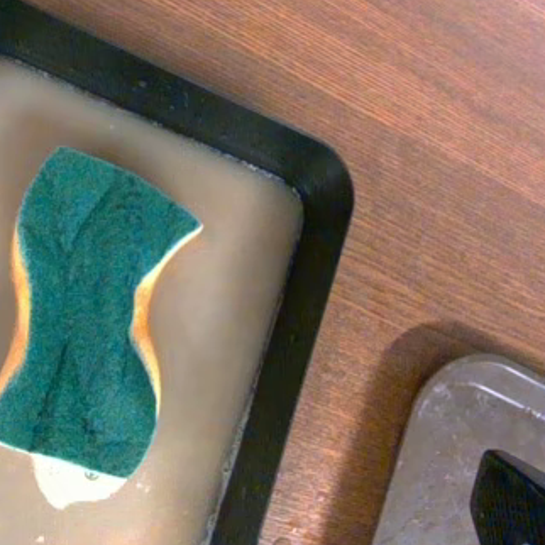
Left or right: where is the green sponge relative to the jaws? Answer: left
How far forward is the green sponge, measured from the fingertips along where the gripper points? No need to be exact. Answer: 12 cm
